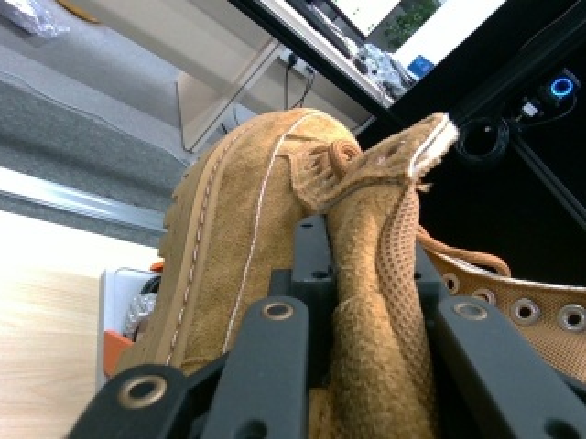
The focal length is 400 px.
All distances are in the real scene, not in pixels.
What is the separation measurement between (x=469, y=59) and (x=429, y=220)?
472mm

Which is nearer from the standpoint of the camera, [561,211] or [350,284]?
[350,284]

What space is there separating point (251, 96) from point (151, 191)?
530 millimetres

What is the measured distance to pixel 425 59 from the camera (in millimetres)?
1736

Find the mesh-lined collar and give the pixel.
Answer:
(381, 275)

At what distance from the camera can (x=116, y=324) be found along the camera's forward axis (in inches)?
15.15

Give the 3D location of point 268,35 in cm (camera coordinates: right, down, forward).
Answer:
(-8.5, -64.8, 140.4)

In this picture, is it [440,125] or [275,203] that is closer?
[440,125]

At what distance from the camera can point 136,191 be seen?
4.604 ft

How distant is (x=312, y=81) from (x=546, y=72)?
31.41 inches

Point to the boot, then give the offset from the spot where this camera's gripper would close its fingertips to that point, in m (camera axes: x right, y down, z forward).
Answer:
(240, 220), offset (-0.037, -0.007, 0.044)

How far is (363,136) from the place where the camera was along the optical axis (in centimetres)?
134.6

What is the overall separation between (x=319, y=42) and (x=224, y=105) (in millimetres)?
457

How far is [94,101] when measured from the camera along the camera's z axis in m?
1.534

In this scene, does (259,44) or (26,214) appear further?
(259,44)

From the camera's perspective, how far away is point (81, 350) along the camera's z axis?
1.178 ft

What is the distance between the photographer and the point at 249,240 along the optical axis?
0.150 meters

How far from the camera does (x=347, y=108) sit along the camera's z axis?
1635mm

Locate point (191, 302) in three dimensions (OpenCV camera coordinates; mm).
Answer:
(-37, 30, 147)
